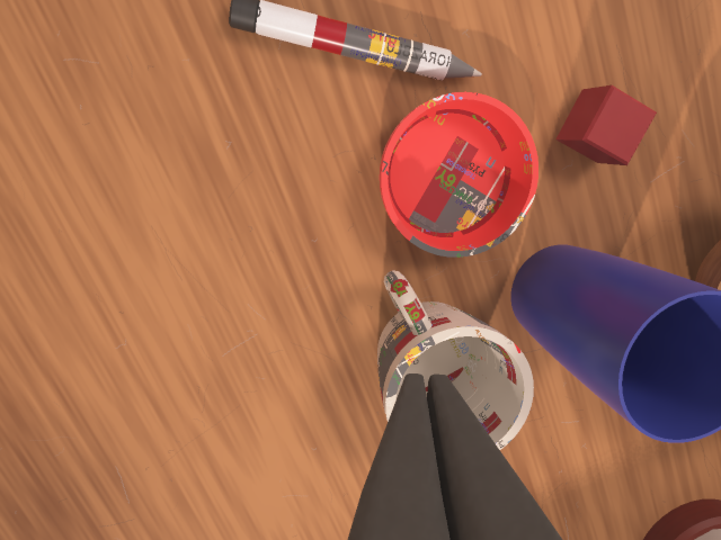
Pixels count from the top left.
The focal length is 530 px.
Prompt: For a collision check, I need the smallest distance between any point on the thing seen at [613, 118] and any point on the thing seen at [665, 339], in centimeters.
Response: 4.6

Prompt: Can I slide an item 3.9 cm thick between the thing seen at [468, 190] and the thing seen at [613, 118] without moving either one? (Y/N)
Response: N

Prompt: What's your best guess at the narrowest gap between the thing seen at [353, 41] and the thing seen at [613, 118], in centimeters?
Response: 5.6

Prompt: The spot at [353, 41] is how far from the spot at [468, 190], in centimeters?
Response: 9.7

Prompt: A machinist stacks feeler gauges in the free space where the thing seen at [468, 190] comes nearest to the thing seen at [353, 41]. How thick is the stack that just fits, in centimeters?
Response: 0.9

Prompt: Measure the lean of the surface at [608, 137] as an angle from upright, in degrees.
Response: 90

